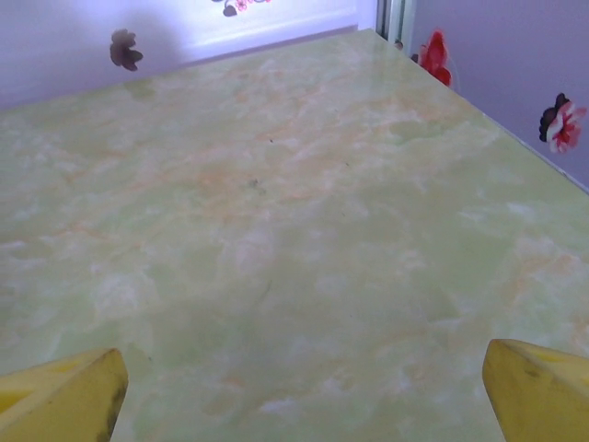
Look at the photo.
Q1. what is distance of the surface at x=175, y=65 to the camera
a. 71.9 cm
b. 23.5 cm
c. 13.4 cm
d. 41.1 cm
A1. d

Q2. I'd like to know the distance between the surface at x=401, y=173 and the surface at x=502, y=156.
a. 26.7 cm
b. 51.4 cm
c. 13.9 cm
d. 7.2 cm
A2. d

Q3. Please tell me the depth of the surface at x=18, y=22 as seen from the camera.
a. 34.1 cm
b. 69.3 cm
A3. a

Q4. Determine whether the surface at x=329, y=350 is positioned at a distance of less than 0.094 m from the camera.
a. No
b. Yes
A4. a

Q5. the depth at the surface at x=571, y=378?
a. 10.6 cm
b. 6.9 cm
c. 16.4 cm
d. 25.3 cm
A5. b

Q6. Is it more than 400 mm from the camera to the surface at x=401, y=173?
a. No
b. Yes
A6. a

